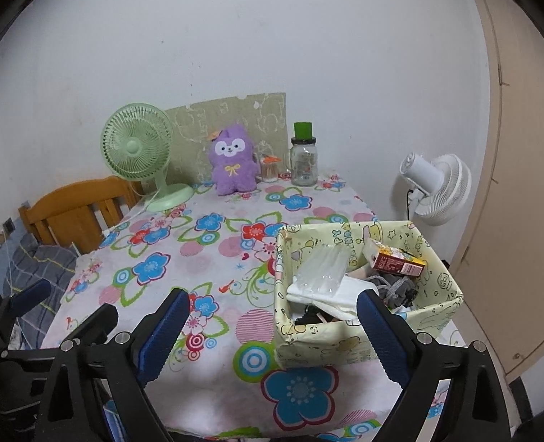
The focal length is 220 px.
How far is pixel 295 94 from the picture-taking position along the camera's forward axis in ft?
2.108

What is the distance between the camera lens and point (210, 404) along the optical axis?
17.6 cm

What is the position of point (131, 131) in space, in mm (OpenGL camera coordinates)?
(-352, 230, -443)

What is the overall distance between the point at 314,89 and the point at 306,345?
726mm

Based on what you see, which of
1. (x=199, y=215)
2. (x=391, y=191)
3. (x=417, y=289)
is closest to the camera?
(x=417, y=289)

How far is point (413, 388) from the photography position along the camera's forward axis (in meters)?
0.041

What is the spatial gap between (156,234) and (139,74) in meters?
0.570

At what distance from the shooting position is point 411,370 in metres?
0.053

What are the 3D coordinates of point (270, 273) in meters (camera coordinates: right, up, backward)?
(-0.003, -0.086, -0.357)

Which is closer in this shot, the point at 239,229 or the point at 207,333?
the point at 207,333

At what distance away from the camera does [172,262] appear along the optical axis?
39.8 cm

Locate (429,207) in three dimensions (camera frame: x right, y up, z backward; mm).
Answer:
(557, 55, -643)

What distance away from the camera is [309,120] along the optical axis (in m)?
0.690

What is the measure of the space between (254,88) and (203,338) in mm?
690

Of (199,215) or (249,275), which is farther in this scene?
(199,215)

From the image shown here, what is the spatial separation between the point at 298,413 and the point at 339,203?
0.475 m

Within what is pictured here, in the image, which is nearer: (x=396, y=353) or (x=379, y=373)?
(x=396, y=353)

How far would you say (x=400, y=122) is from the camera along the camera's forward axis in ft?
2.269

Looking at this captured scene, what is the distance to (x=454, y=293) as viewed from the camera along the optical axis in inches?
6.52

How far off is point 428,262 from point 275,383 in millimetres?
232

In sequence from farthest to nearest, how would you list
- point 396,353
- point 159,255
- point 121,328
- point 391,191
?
point 391,191 > point 159,255 > point 121,328 > point 396,353

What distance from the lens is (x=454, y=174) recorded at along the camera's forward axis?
21.52 inches

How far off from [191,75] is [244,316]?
70.9cm
